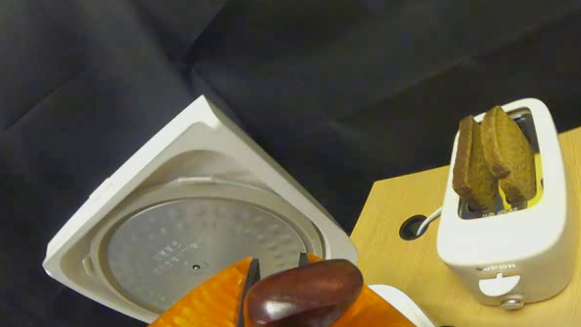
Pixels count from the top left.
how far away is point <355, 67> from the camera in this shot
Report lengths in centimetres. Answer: 52.8 centimetres.
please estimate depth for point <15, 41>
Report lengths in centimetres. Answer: 59.7 centimetres.
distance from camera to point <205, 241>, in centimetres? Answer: 22.1 centimetres.
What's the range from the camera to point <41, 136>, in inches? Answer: 27.6 inches.
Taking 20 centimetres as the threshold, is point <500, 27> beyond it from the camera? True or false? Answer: True.
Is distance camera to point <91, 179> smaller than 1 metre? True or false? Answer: True.
